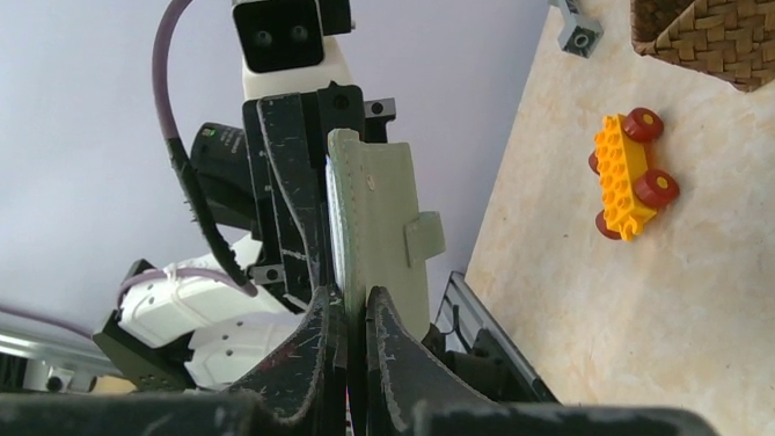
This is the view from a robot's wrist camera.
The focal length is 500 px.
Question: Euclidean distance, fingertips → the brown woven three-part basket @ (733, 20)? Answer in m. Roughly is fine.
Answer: 0.26 metres

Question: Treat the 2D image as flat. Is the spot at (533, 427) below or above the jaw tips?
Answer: below

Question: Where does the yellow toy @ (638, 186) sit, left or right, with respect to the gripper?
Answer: right

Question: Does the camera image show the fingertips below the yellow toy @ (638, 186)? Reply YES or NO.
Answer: YES

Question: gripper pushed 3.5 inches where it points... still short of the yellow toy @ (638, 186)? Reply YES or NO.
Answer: YES

